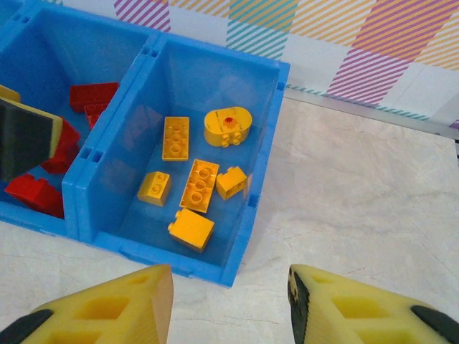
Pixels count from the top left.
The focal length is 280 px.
### To drag a cursor across this photo from the yellow brick at (191, 228) to the red studded plastic brick at (36, 193), which way would you move the mouse, left or right?
left

### Which direction, right or left in the image, do you nudge the square yellow-orange four-stud brick at (155, 188) to move it nearer the red studded plastic brick at (36, 193)?
left

